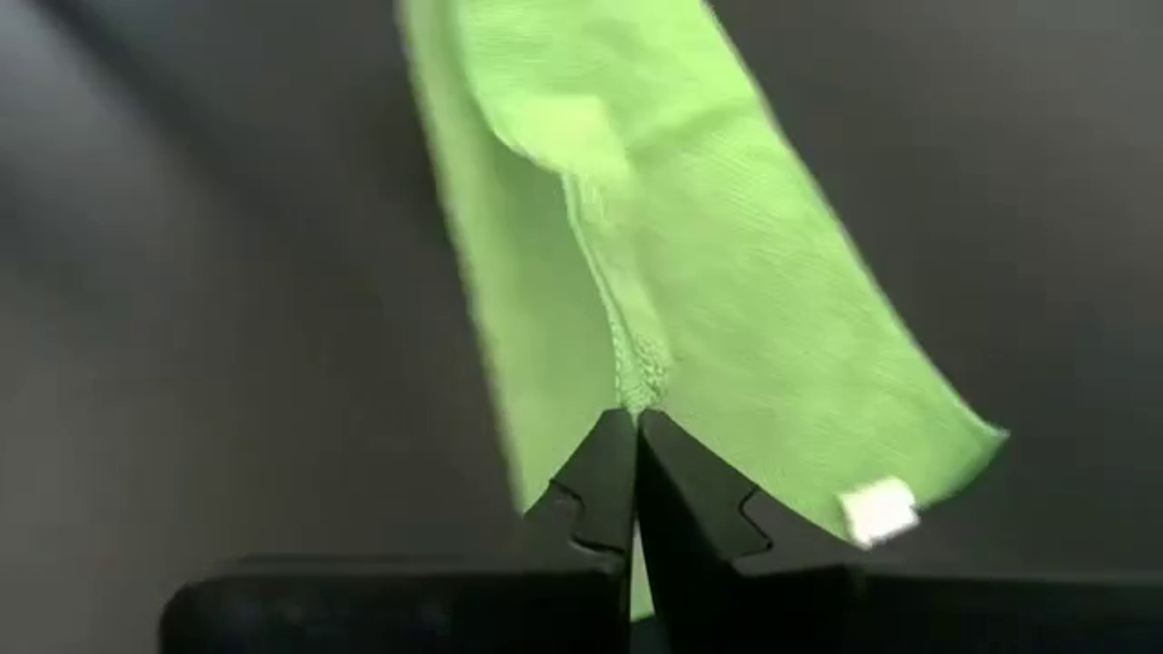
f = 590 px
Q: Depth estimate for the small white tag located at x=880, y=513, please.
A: about 21.1 cm
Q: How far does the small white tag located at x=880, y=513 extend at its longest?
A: about 2.8 cm
